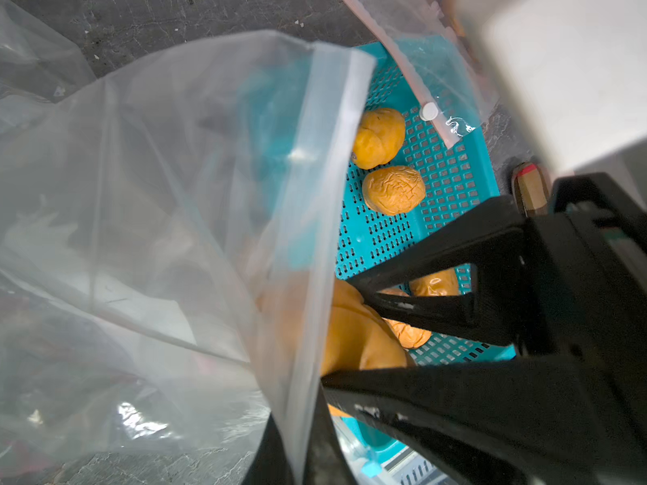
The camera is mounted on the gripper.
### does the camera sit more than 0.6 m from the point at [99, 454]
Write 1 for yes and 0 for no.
0

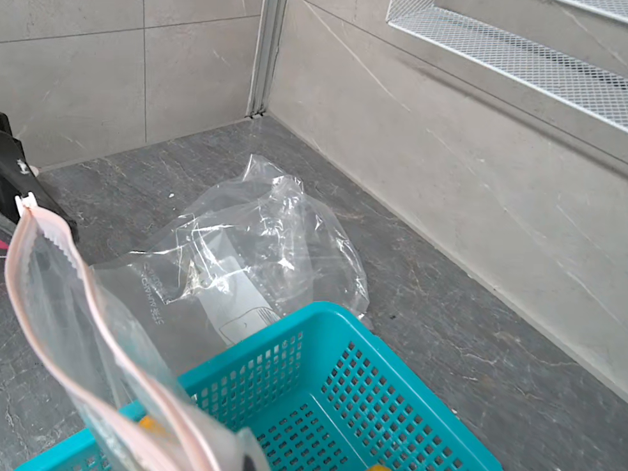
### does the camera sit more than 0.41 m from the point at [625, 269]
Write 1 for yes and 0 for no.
1

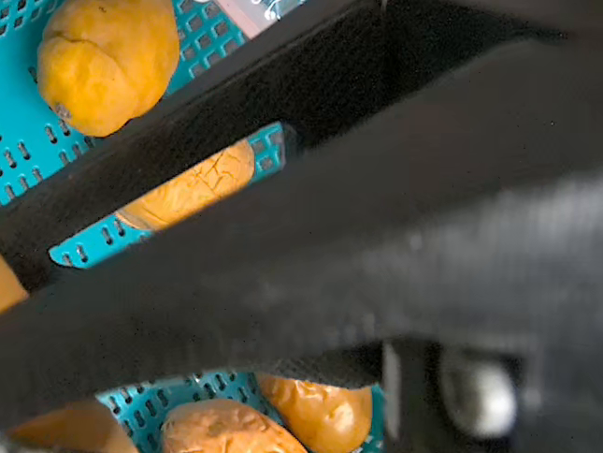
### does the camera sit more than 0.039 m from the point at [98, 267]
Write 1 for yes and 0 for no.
1

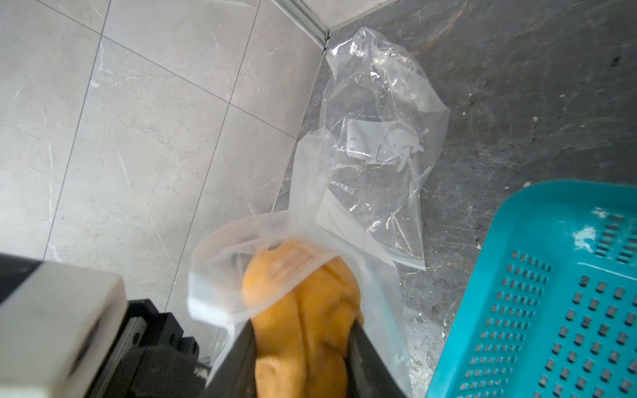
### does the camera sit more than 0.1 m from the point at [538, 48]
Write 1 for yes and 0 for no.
1

